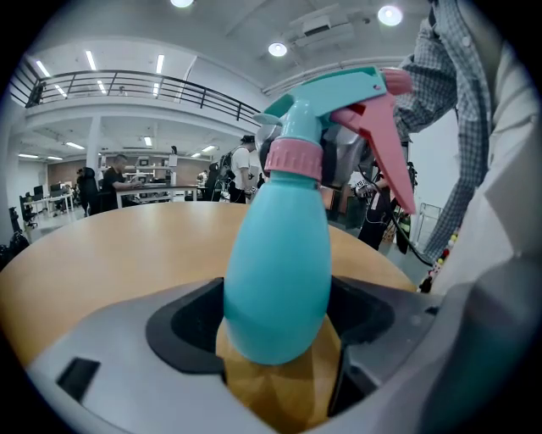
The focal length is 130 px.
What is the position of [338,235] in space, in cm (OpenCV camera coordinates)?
(19.8, 5.8, 35.9)

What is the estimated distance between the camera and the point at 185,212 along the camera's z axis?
17.17 inches

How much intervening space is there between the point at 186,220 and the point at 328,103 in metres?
0.420

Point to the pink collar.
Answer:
[295, 157]

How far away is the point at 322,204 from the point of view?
0.222ft

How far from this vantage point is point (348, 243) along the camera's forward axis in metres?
0.302

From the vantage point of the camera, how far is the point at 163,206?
0.482 meters

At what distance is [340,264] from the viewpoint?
210mm

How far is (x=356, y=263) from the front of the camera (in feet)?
0.701

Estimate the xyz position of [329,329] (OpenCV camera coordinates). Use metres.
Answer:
(0.059, 0.118, 0.100)

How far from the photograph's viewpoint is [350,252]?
25.6 cm

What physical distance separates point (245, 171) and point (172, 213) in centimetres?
129.1

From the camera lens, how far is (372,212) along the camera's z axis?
2.943ft

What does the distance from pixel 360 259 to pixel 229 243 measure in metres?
0.274
